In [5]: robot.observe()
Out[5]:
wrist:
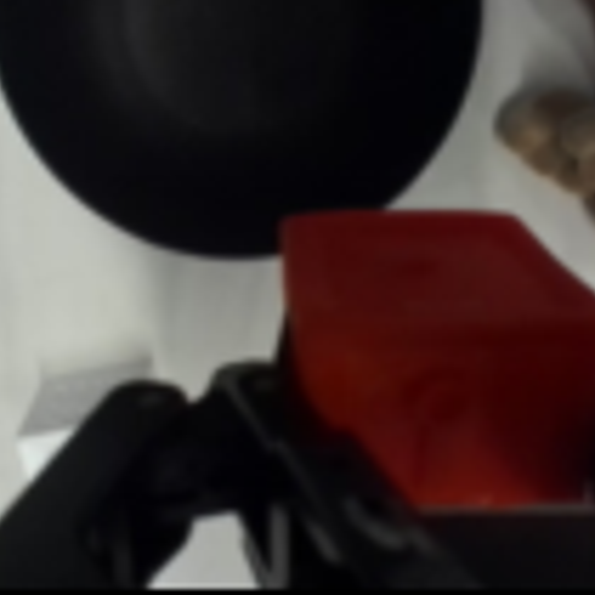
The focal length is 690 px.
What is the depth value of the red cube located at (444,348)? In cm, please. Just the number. 10.8
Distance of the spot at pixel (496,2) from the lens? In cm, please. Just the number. 30.0
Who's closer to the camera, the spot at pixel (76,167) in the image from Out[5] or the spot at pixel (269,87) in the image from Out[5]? spot at pixel (76,167) in the image from Out[5]
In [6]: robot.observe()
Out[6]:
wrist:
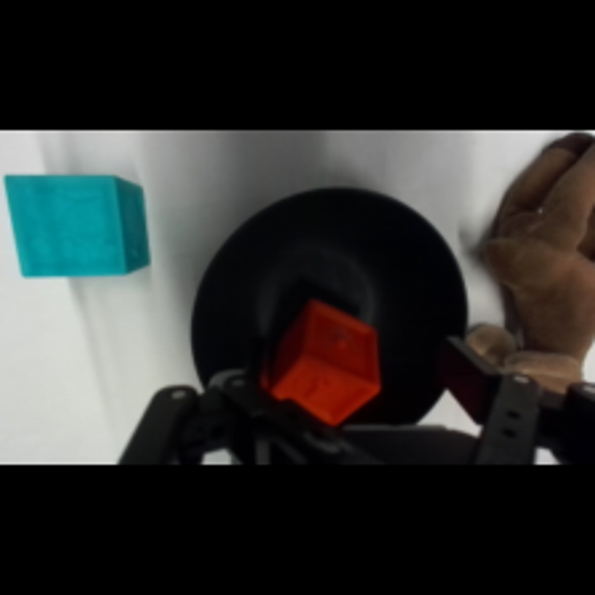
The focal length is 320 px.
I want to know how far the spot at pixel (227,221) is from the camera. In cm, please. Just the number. 24.0
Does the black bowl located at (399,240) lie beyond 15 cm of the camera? Yep
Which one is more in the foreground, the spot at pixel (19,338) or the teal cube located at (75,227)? teal cube located at (75,227)
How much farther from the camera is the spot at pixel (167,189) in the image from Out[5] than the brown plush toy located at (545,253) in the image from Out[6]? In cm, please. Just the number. 6.3
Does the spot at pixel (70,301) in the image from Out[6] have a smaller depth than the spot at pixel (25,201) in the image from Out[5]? Yep
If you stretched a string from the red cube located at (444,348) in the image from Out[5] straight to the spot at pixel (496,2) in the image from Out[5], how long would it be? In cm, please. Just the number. 24.8
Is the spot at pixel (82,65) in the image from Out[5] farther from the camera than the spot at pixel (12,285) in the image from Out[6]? Yep
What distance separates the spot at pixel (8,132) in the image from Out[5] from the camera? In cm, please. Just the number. 30.5
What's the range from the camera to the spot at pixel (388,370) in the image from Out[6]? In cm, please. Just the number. 25.4
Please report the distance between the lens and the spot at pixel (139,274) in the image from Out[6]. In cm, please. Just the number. 23.9
